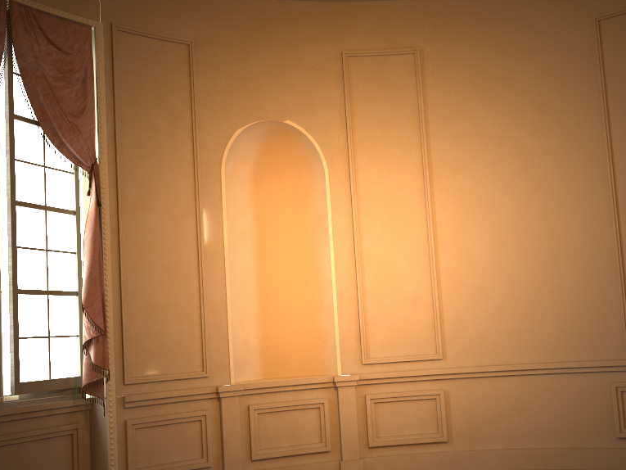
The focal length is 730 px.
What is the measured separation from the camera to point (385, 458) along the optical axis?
6.13 meters

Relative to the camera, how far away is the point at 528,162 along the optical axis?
628 cm

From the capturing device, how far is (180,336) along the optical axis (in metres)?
5.81

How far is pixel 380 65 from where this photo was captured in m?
6.66

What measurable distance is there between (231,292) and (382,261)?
1.35 m

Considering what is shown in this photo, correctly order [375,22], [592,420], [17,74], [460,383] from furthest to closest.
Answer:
[375,22], [460,383], [592,420], [17,74]

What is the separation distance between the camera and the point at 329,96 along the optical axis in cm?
658

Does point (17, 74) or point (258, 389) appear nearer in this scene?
point (17, 74)

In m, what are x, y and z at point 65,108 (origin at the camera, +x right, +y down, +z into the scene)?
(-1.83, -0.93, 5.53)

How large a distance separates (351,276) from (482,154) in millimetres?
1591

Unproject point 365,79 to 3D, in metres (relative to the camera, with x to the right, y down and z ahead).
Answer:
(0.48, -1.40, 6.64)

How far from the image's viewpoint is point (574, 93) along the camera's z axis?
6173mm

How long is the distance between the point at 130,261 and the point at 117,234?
9.0 inches

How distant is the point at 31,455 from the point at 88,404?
55cm

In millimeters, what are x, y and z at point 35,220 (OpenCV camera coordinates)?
(-1993, -99, 5351)

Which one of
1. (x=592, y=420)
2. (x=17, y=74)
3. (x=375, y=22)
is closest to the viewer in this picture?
(x=17, y=74)

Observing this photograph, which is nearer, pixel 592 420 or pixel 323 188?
pixel 592 420

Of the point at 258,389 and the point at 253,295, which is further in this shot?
the point at 253,295

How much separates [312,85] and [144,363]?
282cm

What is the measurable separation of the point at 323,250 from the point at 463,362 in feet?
5.18

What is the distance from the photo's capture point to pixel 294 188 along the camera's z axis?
6785 mm

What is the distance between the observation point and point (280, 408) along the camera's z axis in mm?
6056

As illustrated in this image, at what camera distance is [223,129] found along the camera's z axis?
627 cm
